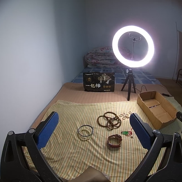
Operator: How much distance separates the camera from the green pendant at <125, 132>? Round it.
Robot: The green pendant at <125, 132> sits about 0.33 meters away.
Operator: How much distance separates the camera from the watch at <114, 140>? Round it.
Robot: The watch at <114, 140> sits about 0.30 meters away.
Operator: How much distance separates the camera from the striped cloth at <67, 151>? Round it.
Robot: The striped cloth at <67, 151> sits about 0.27 meters away.
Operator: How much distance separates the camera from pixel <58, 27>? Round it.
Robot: Pixel <58, 27> sits about 0.56 meters away.
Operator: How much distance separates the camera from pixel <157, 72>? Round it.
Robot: Pixel <157, 72> sits about 1.55 meters away.
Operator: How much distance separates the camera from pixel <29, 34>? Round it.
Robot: Pixel <29, 34> sits about 0.32 meters away.
